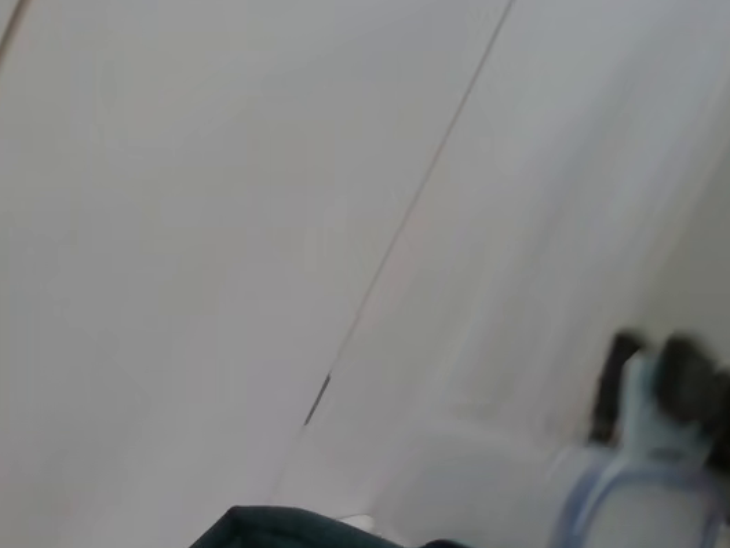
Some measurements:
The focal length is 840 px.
The range from the camera to the spot at (648, 251) is 134.7 cm.
The range from the camera to the spot at (237, 437) is 55.7 cm.
The range from the camera to the spot at (102, 30) is 33.8 cm.
The range from the camera to the spot at (389, 435) is 78.3 cm.
The range from the camera to the spot at (420, 340) is 74.7 cm.
The range from the camera to the spot at (300, 285) is 54.2 cm.
